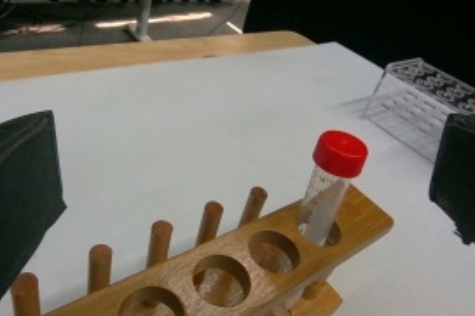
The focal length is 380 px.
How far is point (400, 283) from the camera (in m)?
0.270
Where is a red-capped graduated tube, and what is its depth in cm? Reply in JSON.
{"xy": [341, 151], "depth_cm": 15.7}
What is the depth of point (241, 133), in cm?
38.4
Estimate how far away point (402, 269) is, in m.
0.280
